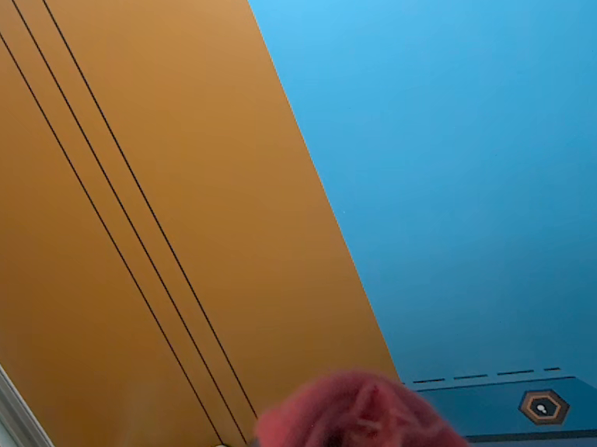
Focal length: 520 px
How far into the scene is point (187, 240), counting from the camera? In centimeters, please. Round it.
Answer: 59
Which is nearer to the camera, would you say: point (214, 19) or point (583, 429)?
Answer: point (214, 19)
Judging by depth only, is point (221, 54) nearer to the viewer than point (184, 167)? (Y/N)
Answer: Y.
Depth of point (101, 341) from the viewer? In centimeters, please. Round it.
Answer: 72
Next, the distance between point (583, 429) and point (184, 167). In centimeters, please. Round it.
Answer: 48
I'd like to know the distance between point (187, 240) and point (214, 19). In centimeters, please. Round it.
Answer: 24
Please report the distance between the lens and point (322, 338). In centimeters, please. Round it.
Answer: 60
